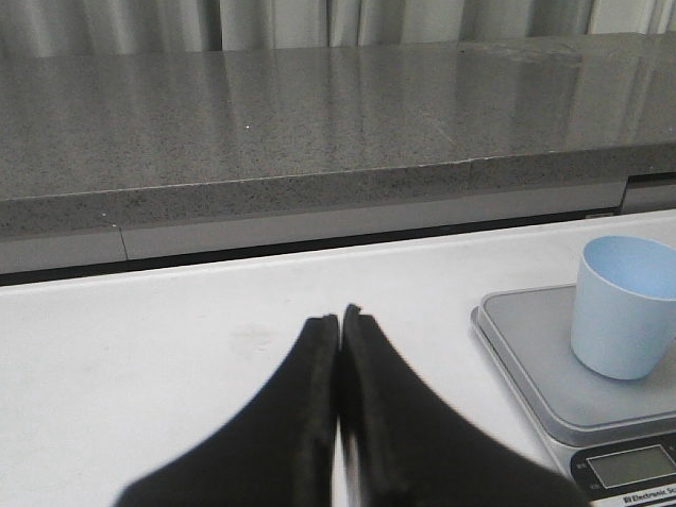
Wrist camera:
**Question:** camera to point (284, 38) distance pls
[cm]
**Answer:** 104.3

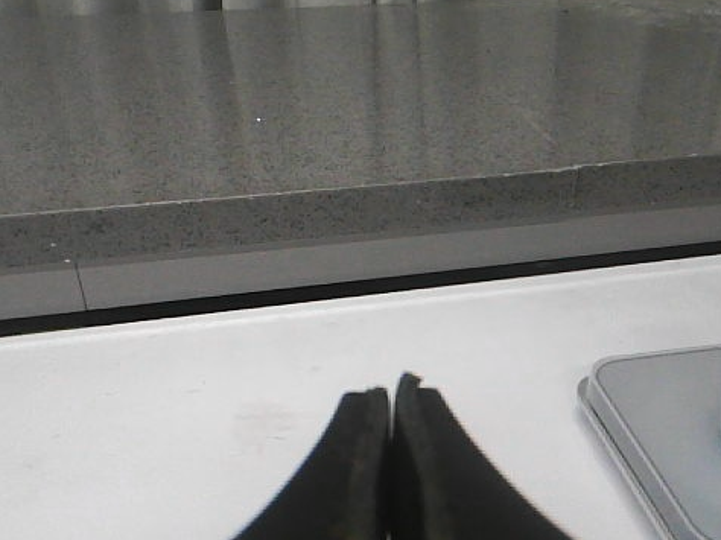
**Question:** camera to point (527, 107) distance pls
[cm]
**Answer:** 67.4

